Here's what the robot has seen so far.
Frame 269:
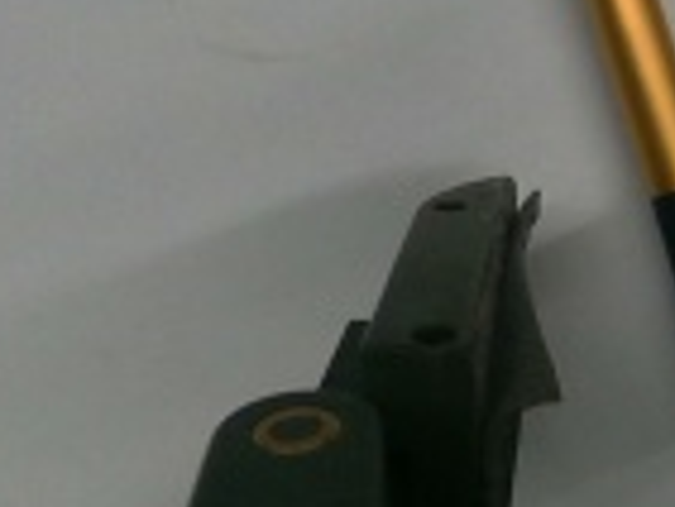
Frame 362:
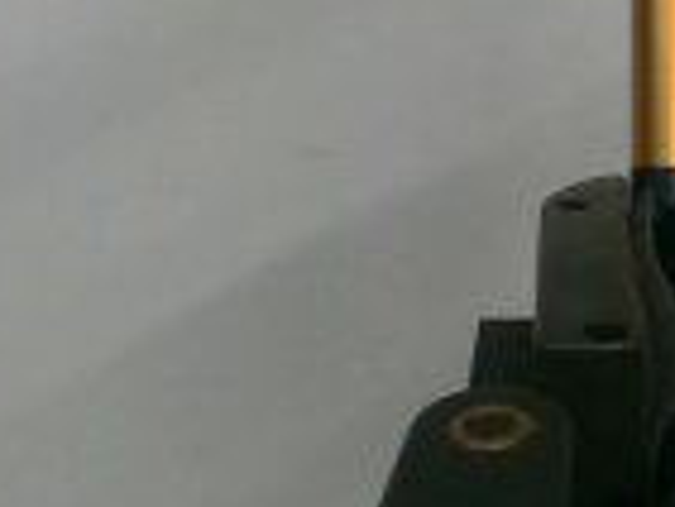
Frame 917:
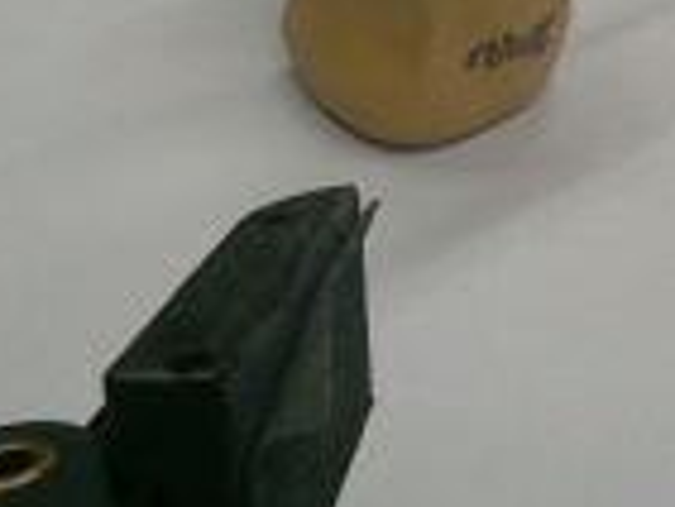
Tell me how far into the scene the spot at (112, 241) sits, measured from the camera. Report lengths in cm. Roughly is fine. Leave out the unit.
28
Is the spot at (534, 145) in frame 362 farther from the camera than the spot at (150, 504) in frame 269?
Yes
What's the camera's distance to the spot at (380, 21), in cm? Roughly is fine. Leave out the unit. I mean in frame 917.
28
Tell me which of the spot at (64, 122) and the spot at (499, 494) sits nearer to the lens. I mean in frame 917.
spot at (499, 494)
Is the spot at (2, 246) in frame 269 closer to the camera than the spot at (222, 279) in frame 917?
No
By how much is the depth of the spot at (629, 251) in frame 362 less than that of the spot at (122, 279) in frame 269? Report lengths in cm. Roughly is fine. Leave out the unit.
3
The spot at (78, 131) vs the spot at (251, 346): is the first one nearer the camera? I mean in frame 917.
No
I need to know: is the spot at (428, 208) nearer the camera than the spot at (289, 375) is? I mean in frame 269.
Yes
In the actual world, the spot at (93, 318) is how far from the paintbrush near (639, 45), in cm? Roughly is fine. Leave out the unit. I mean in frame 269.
6
